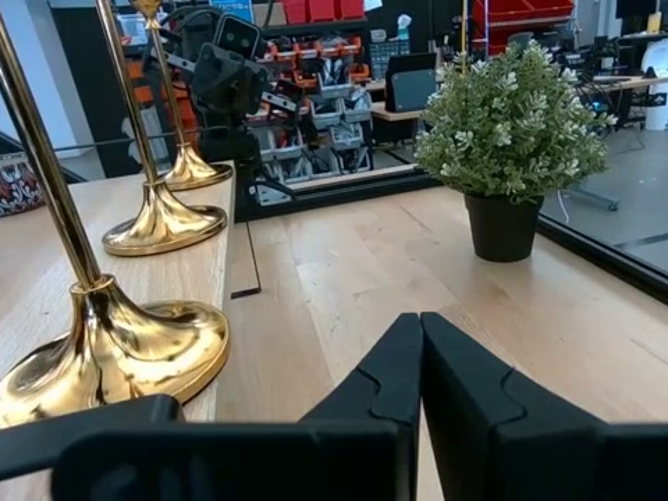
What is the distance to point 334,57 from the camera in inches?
91.12

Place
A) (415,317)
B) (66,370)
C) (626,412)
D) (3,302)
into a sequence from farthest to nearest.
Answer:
(626,412)
(3,302)
(66,370)
(415,317)

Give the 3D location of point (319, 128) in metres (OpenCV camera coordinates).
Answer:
(-0.072, -0.663, 2.461)

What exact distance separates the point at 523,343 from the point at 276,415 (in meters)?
0.206

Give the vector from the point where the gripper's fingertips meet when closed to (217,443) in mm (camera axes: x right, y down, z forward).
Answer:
(-29, -4, -73)

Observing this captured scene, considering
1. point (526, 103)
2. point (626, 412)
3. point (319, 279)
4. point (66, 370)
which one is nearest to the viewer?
point (66, 370)

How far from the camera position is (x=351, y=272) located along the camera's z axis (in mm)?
525

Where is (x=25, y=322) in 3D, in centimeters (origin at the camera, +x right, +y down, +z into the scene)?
(-12.4, 2.9, 19.1)

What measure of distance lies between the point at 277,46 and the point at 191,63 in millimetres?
1906

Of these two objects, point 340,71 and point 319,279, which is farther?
point 340,71

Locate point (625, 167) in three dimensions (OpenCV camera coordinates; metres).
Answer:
(2.466, -0.701, 3.563)

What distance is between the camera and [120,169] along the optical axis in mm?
4889

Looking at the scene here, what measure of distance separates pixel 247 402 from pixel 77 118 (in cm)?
536.9

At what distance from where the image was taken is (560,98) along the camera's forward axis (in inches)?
15.30

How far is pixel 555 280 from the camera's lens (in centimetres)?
44.0

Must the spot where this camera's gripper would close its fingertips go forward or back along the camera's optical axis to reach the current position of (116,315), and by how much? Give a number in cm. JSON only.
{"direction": "forward", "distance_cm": 3.0}

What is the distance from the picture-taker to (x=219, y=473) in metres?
0.036

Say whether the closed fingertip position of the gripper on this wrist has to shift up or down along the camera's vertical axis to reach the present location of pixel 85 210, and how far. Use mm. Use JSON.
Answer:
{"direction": "up", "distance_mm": 48}

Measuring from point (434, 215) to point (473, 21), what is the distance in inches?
206.29

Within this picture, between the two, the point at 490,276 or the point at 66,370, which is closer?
the point at 66,370

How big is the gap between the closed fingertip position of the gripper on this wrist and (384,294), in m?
0.361

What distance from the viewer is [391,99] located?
2.357 metres

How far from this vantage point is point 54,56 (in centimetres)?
461.5

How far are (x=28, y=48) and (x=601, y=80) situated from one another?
508.9 centimetres

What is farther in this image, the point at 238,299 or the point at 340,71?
the point at 340,71

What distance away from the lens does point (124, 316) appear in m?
0.139

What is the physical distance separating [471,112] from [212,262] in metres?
0.304
